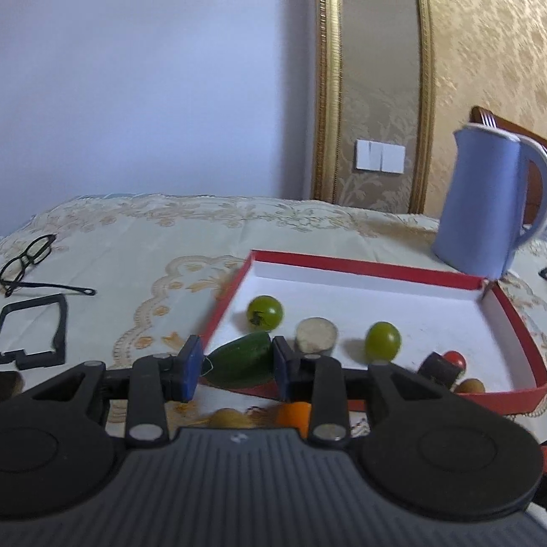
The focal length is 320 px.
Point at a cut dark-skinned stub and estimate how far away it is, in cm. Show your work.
Location: (316, 335)
Edges: (295, 335), (338, 335)
Size in the image = 338 - 295 = 43 px
Actual size ≈ 3.5 cm
Depth = focal length × actual size / size in the image = 320 × 3.5 / 43 = 26.0 cm
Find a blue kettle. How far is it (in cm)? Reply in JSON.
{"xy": [487, 202], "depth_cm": 35.0}
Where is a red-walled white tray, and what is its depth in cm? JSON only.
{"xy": [357, 263], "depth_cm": 35.3}
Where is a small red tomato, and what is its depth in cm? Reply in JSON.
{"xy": [455, 359], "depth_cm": 21.3}
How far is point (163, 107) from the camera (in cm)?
85.6
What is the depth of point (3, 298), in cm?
32.8
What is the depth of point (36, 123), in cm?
82.8
